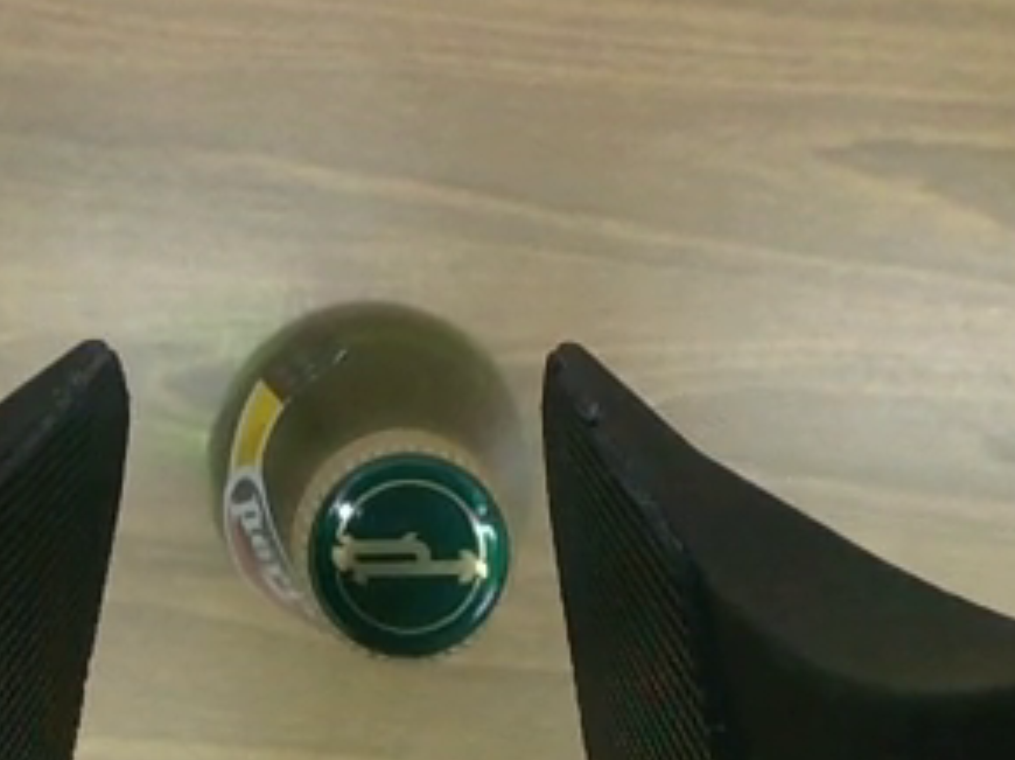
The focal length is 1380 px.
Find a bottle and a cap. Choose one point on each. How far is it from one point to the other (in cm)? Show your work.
Bottle: at (369, 457), depth ~ 17.1 cm
Cap: at (400, 551), depth ~ 16.7 cm
Gap across the image ~ 1.1 cm
Depth gap = 17.1 - 16.7 = 0.4 cm
Distance = sqrt(gap across the image**2 + depth gap**2) = sqrt(1.1**2 + 0.4**2) = 1.2 cm
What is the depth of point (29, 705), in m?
0.107
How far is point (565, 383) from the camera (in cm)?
12.8
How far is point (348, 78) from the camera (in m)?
0.365
